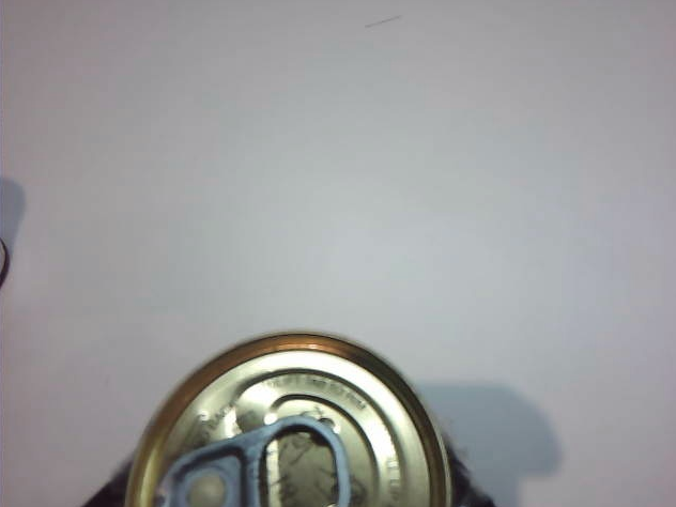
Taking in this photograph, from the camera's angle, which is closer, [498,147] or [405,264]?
[405,264]

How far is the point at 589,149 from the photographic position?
22.9cm

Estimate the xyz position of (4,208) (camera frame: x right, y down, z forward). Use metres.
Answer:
(-0.187, -0.025, 0.276)

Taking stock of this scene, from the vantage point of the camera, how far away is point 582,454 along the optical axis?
0.171 metres

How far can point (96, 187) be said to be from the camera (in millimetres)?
272

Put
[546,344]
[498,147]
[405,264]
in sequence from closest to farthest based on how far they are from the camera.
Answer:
[546,344] → [405,264] → [498,147]

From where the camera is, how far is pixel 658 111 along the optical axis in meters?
0.233

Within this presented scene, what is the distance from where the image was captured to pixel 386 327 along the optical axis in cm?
20.5

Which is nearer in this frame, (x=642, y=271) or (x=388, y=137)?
(x=642, y=271)

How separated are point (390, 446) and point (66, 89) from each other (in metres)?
0.324

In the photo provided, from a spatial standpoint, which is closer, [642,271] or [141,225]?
[642,271]

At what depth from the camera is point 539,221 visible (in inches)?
8.50

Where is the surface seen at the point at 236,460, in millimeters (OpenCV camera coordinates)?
(-18, 38, 89)

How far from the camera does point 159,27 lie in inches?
13.02

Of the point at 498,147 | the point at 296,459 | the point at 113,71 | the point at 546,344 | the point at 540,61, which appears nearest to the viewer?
the point at 296,459

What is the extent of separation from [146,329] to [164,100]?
0.483 feet

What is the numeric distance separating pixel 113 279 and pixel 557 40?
26.4cm

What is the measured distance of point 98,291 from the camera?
23.9 centimetres

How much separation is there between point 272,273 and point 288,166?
0.062m

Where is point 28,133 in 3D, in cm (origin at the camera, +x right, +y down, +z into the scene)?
(-19.0, -7.4, 30.3)

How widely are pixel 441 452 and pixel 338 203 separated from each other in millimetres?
163

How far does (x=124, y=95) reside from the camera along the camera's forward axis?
304 millimetres

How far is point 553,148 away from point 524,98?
0.112 ft
